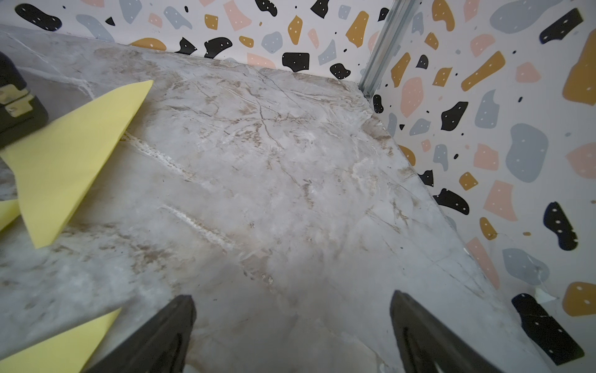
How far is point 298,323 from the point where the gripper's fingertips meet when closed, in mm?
65

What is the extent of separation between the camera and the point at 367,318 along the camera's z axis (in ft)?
0.521

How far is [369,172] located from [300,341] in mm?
191

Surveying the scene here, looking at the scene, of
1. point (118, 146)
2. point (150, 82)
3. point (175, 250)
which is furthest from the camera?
point (150, 82)

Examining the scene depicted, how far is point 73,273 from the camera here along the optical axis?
0.134 meters

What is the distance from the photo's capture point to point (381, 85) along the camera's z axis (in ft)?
1.485

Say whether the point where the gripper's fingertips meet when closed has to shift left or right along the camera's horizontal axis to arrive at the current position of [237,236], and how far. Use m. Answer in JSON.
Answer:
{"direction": "left", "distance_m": 0.048}

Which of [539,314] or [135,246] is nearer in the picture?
[135,246]

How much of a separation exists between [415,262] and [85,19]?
1.801 ft

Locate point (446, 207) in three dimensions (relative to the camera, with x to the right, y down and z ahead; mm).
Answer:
(233, 31, 318)

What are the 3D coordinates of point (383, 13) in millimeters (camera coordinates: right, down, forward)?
(168, -299, 389)

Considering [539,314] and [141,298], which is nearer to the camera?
[141,298]

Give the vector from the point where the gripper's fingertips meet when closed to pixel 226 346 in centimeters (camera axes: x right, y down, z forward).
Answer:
(-4.3, 4.3, 3.5)

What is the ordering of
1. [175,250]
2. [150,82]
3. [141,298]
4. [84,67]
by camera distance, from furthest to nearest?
[84,67] → [150,82] → [175,250] → [141,298]

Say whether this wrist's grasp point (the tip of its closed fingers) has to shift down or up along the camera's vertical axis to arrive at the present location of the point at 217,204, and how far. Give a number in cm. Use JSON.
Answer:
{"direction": "up", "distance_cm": 3.5}

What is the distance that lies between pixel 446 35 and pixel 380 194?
268 mm

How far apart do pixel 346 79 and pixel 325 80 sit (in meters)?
0.097

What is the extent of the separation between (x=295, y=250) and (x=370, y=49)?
1.405 feet

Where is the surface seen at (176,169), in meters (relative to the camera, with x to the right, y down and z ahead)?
(-0.113, -0.014, 0.201)

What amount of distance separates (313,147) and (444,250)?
0.178 m

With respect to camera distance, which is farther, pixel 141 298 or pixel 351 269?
pixel 351 269

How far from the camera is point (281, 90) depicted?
1.106ft

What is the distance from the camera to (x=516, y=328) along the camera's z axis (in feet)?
0.599

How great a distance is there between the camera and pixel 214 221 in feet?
0.584

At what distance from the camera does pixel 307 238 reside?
0.618ft

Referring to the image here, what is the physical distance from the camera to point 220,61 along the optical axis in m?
0.348

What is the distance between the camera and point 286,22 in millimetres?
370
